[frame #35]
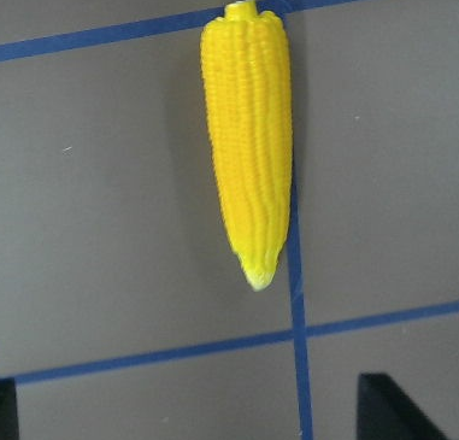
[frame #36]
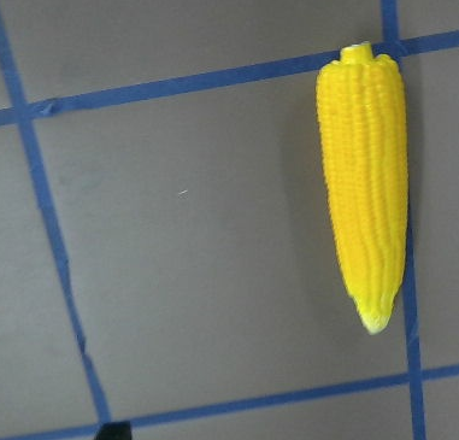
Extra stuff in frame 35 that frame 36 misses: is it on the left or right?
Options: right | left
right

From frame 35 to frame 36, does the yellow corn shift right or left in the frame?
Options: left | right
right

